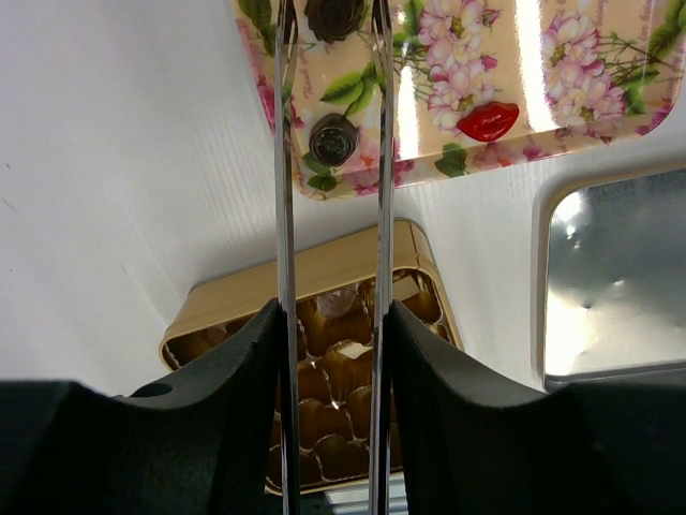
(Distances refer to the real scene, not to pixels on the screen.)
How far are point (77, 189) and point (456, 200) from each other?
9.57 inches

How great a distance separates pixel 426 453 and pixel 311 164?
7.98 inches

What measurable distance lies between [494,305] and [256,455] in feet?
0.828

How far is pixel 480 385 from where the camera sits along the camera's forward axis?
7.6 cm

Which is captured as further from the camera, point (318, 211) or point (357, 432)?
point (357, 432)

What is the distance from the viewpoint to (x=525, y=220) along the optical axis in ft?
0.888

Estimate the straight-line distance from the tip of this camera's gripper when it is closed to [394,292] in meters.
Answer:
0.126

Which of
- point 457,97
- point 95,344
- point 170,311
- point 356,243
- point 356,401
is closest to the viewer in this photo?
point 457,97

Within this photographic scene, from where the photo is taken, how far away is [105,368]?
0.355 meters

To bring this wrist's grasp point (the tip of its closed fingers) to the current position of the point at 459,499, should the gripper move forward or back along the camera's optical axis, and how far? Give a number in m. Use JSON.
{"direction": "back", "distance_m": 0.084}

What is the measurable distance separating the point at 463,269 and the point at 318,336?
4.31 inches

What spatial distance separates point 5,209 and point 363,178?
0.241m

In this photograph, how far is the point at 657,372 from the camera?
33.5 cm

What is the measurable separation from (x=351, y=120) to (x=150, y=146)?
0.123 meters

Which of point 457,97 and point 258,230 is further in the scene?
point 258,230

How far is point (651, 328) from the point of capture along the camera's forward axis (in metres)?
0.313

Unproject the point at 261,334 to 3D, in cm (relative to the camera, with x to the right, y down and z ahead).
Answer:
(-2.1, 1.9, 10.8)

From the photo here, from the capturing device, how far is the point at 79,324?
1.083ft

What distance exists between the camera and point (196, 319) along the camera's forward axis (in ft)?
0.859

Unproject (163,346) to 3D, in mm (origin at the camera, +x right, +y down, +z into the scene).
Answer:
(-113, 54, 261)

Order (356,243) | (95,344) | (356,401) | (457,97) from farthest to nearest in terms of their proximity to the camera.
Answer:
(95,344)
(356,401)
(356,243)
(457,97)

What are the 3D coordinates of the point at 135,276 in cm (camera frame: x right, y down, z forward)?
(-15.1, 1.2, 30.4)

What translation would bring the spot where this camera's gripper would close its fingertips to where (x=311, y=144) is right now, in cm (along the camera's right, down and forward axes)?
(-1.5, -8.3, 8.6)

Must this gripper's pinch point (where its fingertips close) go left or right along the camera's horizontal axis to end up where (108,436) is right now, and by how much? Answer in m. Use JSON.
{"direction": "left", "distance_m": 0.018}

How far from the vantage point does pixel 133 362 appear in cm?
34.9

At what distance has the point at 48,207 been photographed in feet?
0.910

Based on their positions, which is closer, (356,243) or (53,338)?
(356,243)
